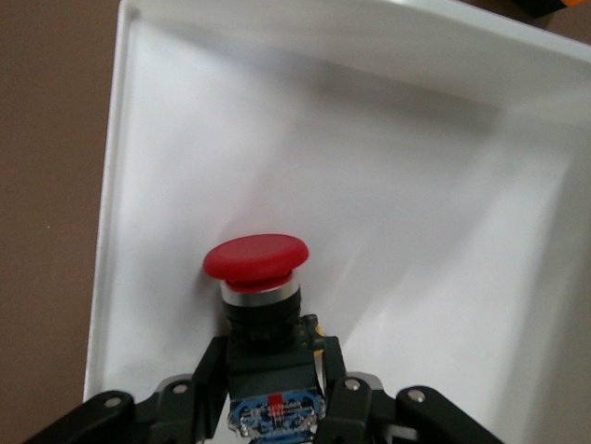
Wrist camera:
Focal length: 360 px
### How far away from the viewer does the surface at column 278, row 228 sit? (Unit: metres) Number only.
0.153

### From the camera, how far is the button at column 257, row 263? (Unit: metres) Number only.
0.125

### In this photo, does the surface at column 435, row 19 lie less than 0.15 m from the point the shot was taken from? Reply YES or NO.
YES

